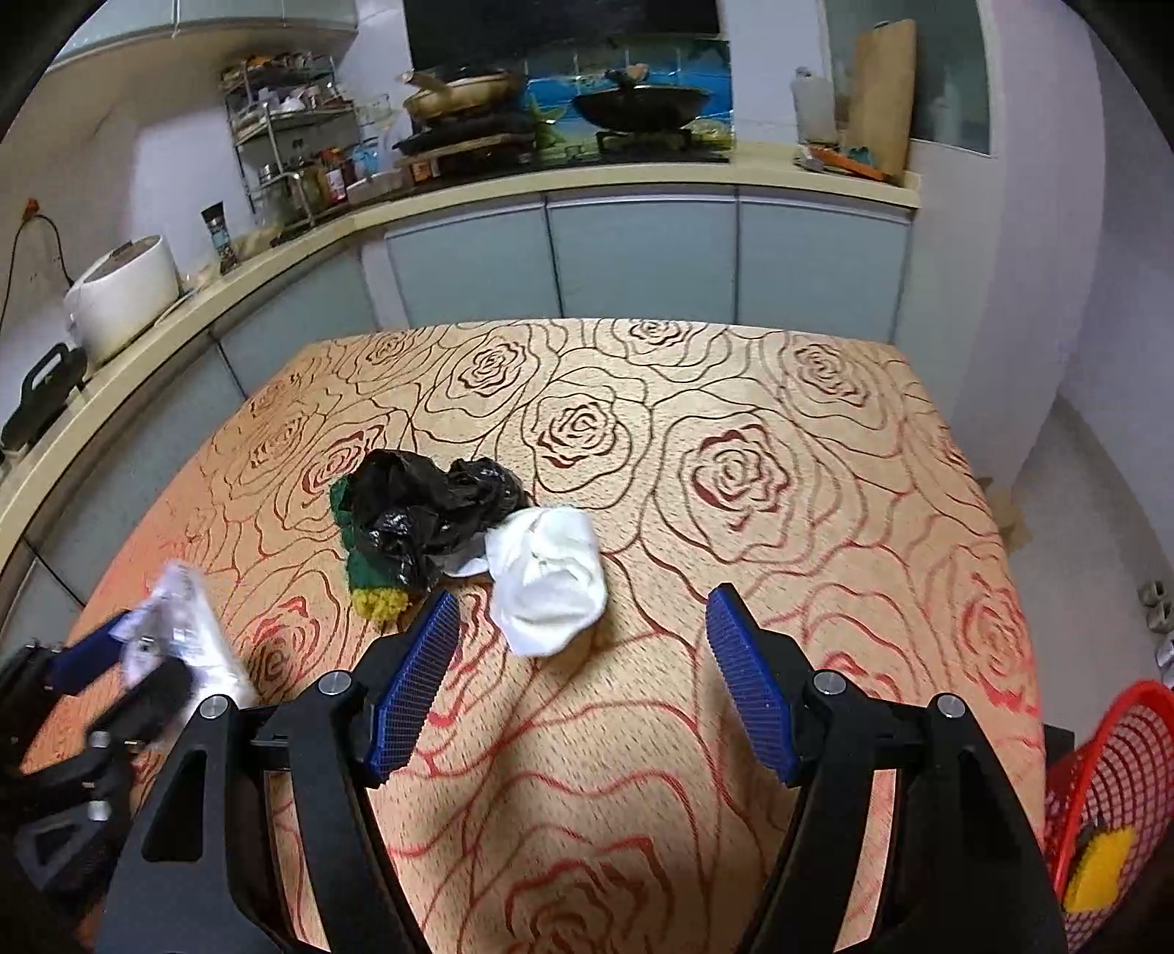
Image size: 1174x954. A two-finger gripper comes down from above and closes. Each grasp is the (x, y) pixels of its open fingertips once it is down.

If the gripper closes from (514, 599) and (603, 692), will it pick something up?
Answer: No

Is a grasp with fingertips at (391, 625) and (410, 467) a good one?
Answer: Yes

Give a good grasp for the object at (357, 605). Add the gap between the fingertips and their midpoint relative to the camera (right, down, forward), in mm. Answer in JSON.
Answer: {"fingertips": [[449, 623], [664, 599]], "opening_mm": 85, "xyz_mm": [-11, 50, 168]}

